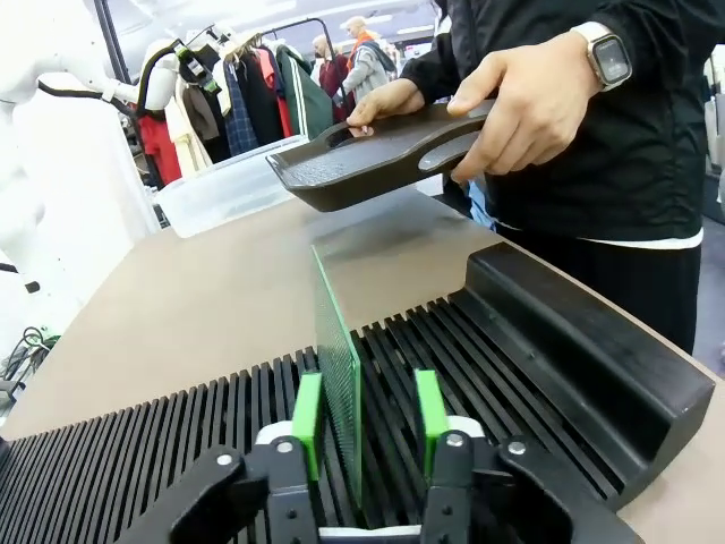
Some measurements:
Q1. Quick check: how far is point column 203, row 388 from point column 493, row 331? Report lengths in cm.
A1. 19.1 cm

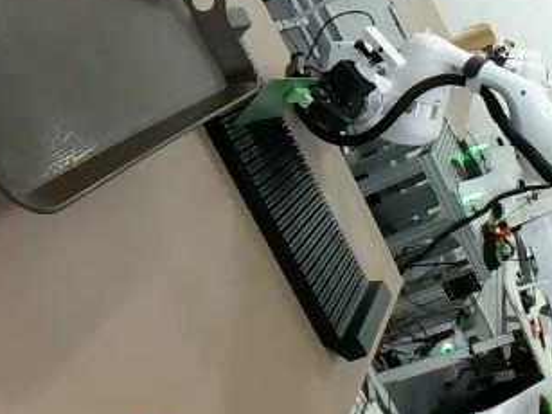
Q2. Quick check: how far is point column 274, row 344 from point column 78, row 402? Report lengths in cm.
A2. 30.3 cm

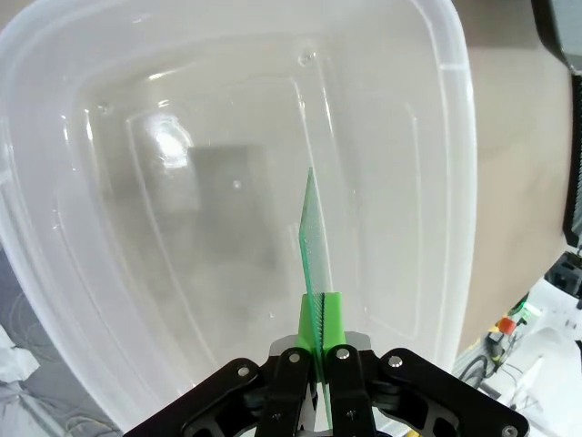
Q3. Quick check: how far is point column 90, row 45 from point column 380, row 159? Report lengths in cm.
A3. 20.3 cm

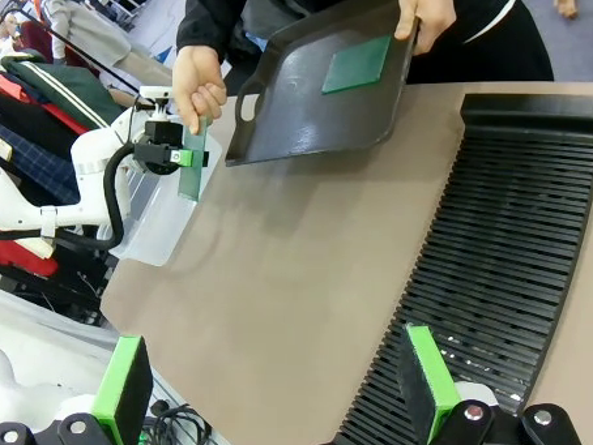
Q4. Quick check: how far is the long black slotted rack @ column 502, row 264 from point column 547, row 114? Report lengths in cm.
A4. 17.4 cm

